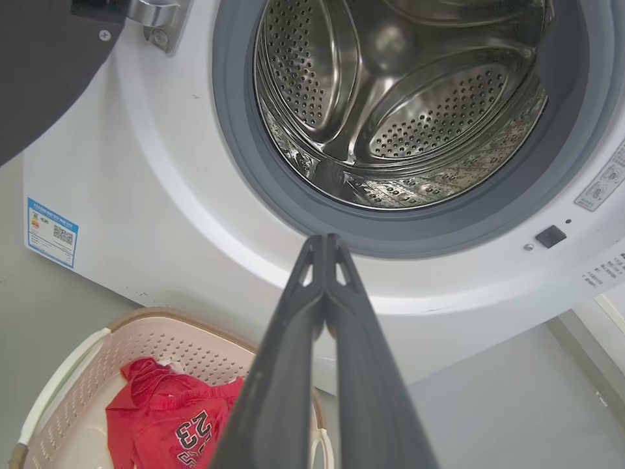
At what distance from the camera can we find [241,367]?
18.54 inches

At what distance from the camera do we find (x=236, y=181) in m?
0.359

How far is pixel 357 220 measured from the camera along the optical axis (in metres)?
0.406

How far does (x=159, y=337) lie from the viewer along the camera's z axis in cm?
44.1

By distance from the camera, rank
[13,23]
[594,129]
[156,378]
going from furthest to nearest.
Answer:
[156,378], [594,129], [13,23]

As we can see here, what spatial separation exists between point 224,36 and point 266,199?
0.161 meters

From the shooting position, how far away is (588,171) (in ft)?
0.908

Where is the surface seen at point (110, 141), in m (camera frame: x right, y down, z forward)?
(-0.204, -0.094, 0.330)

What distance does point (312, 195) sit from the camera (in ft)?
1.397

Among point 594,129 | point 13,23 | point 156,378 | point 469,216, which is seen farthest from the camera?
point 156,378

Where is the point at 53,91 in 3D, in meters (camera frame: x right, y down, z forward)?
(-0.185, -0.102, 0.229)

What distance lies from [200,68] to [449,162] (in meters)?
0.547

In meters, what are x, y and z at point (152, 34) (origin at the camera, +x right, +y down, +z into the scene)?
(-0.136, -0.171, 0.273)

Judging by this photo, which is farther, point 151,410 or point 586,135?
point 151,410

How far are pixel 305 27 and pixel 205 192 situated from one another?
42.4 centimetres

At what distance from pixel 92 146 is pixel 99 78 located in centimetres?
7.9

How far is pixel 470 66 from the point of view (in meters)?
0.576

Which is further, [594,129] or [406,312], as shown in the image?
[406,312]

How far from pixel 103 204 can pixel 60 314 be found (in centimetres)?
20.6

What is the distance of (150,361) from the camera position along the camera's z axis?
0.468 meters

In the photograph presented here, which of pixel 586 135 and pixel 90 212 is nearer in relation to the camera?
pixel 586 135

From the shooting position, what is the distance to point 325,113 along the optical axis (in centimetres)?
68.6

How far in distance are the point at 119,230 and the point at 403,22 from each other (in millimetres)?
559
